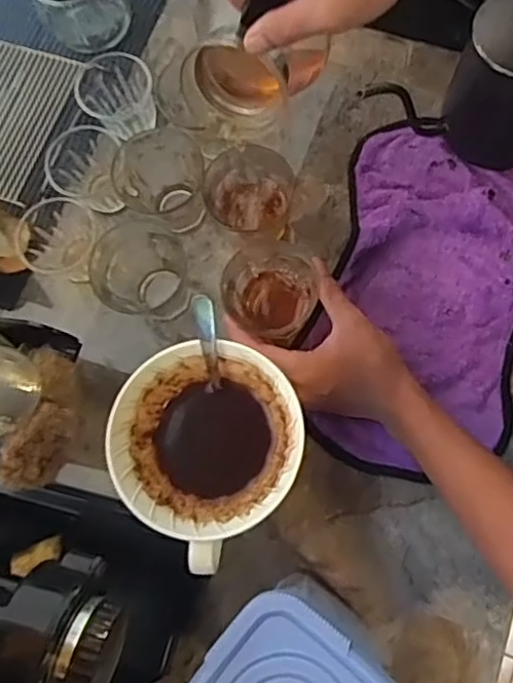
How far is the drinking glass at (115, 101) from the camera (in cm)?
60.3
